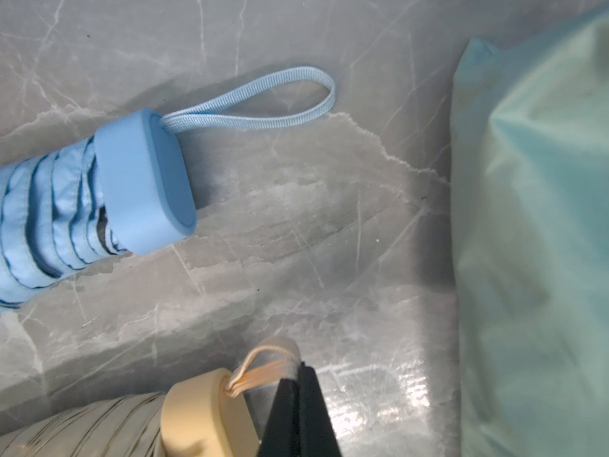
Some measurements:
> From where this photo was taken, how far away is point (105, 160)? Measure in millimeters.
109 mm
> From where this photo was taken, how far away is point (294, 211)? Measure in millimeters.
130 mm
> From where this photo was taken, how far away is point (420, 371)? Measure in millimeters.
128 mm
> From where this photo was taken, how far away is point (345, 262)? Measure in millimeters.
129 mm
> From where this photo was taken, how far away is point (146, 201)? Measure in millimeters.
105 mm
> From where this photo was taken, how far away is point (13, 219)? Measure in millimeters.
107 mm
